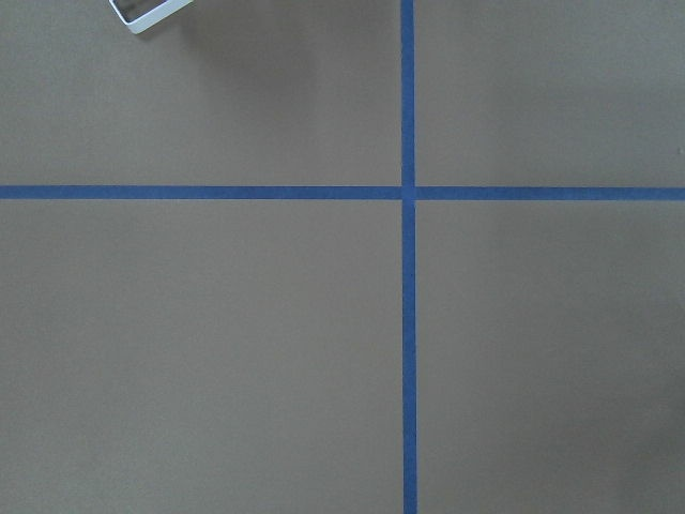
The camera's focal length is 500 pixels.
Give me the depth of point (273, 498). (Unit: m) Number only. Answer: 0.364
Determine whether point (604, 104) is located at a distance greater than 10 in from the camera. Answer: Yes.
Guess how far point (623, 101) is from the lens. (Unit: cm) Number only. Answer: 37.4
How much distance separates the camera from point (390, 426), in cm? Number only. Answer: 36.6
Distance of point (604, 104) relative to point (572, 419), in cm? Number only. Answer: 23.6
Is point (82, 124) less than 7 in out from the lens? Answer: No.
